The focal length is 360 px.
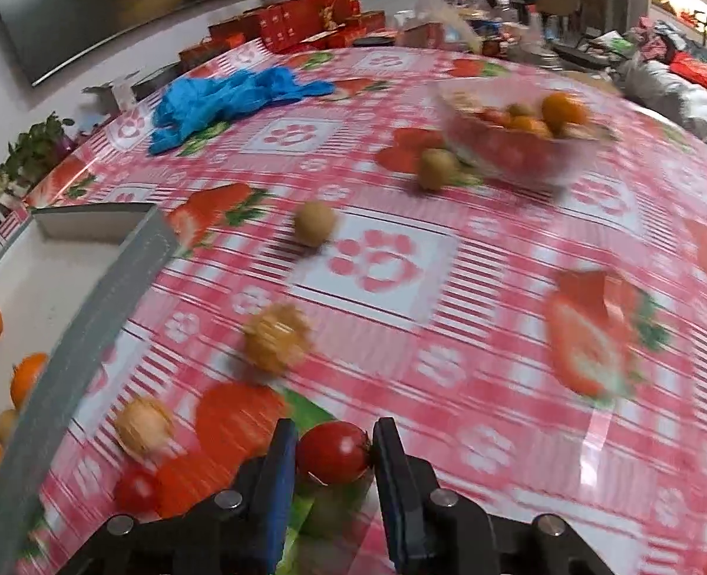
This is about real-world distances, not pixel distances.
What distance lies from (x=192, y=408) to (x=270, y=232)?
113mm

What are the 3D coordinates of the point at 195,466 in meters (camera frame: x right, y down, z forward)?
(-0.065, 0.072, 0.126)

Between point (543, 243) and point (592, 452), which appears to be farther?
point (543, 243)

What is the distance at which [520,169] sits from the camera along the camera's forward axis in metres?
0.211

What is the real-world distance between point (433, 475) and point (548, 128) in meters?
0.243

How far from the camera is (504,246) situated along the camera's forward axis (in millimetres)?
187

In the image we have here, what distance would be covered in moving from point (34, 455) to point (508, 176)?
0.323m

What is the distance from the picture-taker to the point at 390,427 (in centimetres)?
10.7

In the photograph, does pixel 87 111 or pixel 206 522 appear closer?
pixel 206 522

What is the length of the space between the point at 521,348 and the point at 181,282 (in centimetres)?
18.4

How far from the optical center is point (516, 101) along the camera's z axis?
0.818 feet

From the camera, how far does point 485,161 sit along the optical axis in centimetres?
22.2

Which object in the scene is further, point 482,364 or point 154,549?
point 482,364

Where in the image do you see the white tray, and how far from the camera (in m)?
(66,267), 0.226 m

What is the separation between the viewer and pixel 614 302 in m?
0.156

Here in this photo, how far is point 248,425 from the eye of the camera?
5.39 inches

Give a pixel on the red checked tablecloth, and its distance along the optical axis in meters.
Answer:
[519, 302], 0.162 meters

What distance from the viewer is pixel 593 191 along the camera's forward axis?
8.55 inches

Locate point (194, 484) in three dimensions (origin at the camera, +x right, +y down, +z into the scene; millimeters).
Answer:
(-65, 78, 121)
